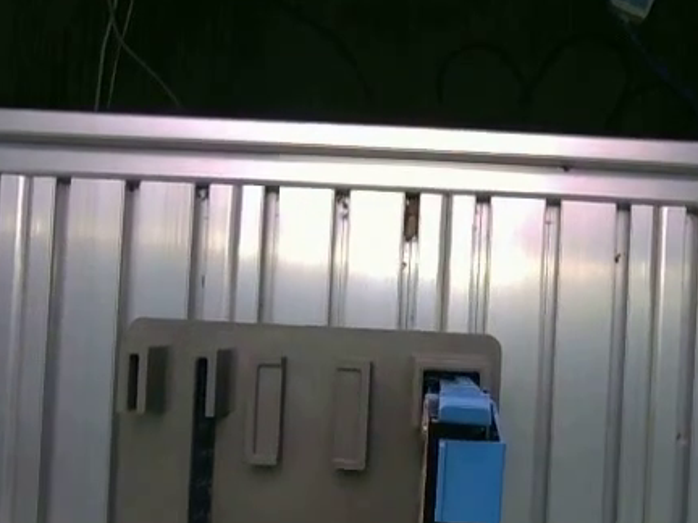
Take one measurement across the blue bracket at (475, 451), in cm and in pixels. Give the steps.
Real span ≈ 2.1 cm
Opposite edges: (438, 451), (504, 451)
Apparent span = 504 - 438 = 66 px
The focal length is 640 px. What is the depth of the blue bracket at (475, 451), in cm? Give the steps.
Depth = focal length * real span / apparent span = 640 * 2.1 / 66 = 20.4 cm
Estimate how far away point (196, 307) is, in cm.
36.5
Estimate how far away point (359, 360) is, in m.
0.343
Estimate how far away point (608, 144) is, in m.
0.362
